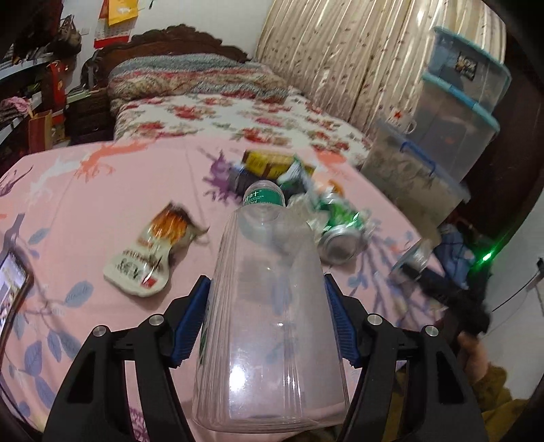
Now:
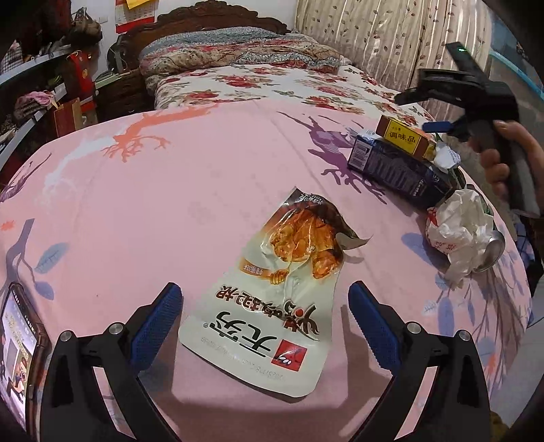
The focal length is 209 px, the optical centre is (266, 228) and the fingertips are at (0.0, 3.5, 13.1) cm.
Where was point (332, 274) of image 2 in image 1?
[180, 246]
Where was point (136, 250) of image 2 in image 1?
[89, 233]
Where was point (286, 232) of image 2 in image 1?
[159, 223]
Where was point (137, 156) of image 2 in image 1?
[95, 179]
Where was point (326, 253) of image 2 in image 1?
[180, 235]
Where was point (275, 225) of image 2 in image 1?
[156, 220]
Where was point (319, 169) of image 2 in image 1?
[203, 191]
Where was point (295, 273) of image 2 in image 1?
[158, 243]
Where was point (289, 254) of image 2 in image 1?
[159, 234]
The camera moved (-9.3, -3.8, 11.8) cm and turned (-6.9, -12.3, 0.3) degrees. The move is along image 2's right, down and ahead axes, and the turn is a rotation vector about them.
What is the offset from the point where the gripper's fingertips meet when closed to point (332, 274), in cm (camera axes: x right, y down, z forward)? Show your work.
Match in image 1: (180, 246)
Lens distortion: too large to triangulate
Depth by eye ~ 13.3 cm
Right of the camera ~ 4.4 cm
Down from the camera ~ 3.1 cm
From the fingertips = (right, down, depth) - fingertips = (4.4, 3.1, 13.3) - (0.0, 3.5, 13.1) = (4.4, -0.4, 0.2) cm
Is that point where the fingertips would close? maybe
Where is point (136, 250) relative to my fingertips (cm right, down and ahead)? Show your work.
Match in image 1: (89, 233)
Lens distortion: significant, but it mostly cancels in the depth
Corrected for the turn = (89, 233) rotated by (6.9, 12.3, -0.3) degrees = (155, 209)
Parallax in y = 209 - 250 = -41 px
Pixels from centre = 209 - 228 = -19 px
Depth = (focal length * move down - pixels from centre * move ahead) / parallax = (209 * (-3.8) - (-19) * 11.8) / (-41) = (-794.2 - (-224.2)) / (-41) = -570 / (-41) = 13.9 cm
Right of the camera ~ -10.1 cm
Down from the camera ~ 1.7 cm
From the fingertips = (right, down, depth) - fingertips = (-10.1, 1.7, 13.9) - (0.0, 3.5, 13.1) = (-10.1, -1.8, 0.8) cm
Is that point where the fingertips would close? no
